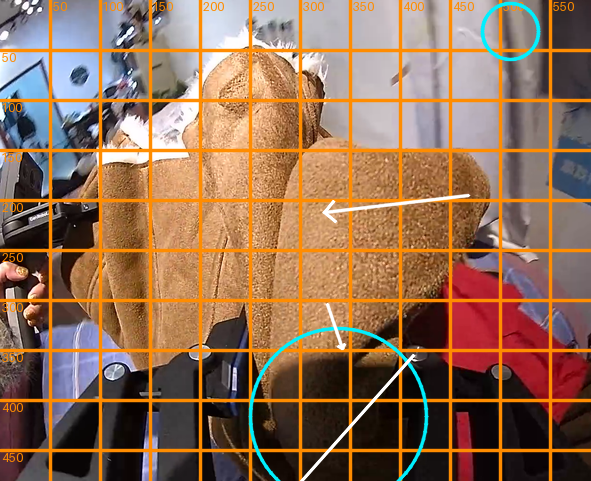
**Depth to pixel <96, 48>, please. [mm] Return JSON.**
{"result_mm": 3259}

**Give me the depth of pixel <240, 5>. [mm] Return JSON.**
{"result_mm": 1061}

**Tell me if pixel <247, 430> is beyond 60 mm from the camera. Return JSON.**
{"result": true}

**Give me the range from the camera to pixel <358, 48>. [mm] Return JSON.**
{"result_mm": 812}

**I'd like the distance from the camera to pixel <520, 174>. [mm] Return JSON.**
{"result_mm": 449}

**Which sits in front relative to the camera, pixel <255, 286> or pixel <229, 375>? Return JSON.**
{"result": "pixel <229, 375>"}

